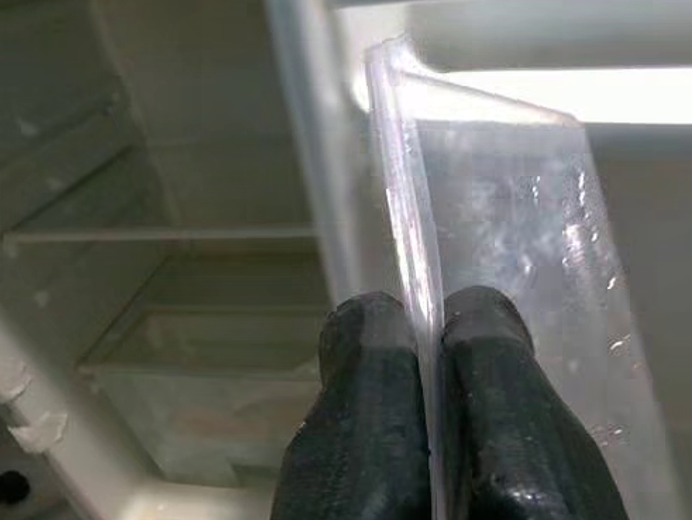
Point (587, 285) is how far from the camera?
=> 12 cm
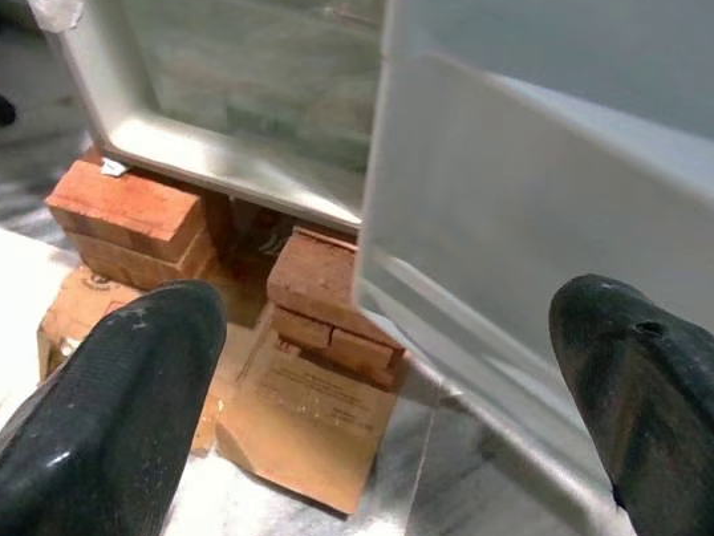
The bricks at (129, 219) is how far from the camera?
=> 76 cm
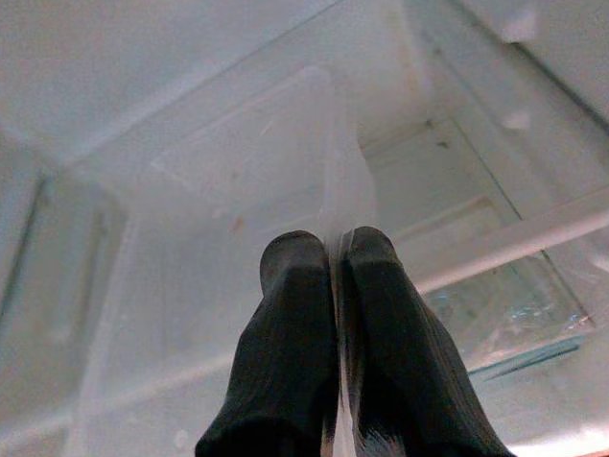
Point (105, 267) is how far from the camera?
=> 35 cm
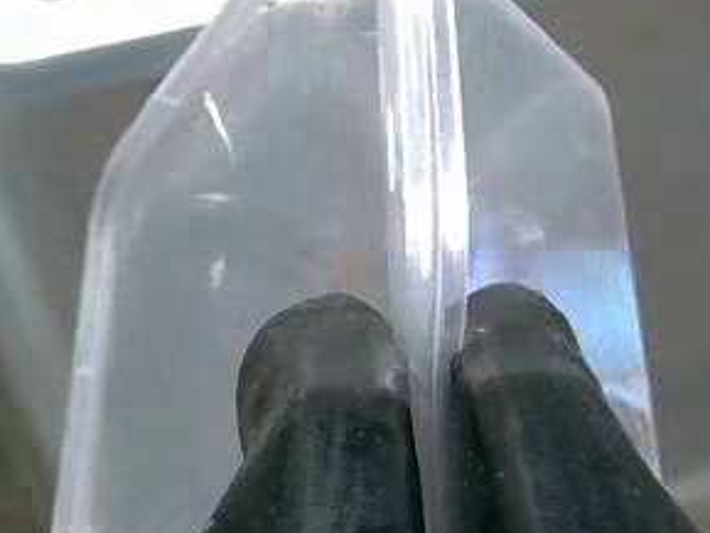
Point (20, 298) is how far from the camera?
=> 26 cm
